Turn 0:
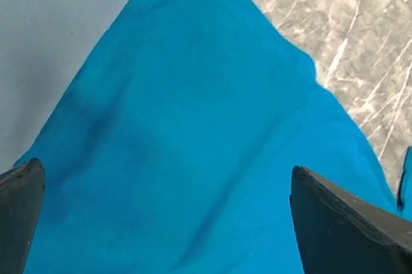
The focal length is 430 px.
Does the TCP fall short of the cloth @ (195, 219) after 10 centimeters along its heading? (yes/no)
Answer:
No.
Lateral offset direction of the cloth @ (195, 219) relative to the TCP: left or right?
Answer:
Right.
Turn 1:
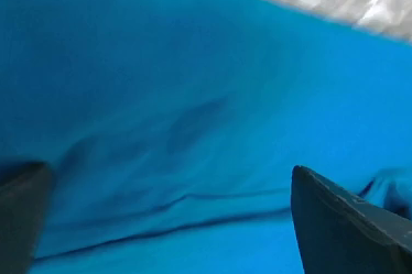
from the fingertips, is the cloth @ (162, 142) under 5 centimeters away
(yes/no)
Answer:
Yes.
